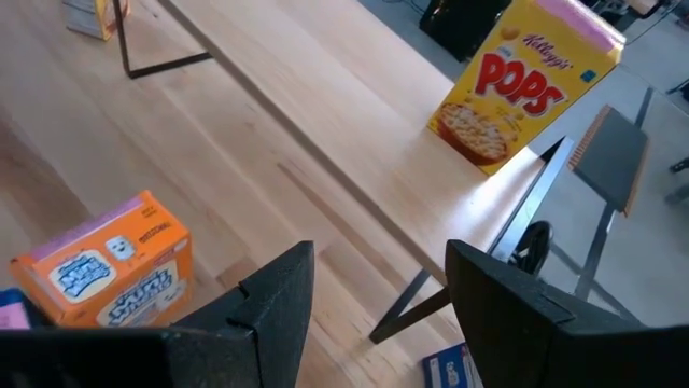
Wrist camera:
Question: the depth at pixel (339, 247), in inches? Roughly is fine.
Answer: 15 in

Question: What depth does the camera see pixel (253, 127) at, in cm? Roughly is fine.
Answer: 43 cm

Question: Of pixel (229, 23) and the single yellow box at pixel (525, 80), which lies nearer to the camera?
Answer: the single yellow box at pixel (525, 80)

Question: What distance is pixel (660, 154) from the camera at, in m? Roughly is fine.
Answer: 3.00 m

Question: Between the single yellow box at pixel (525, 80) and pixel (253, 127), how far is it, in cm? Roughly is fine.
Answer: 31 cm

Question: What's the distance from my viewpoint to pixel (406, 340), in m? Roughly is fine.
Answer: 0.35 m

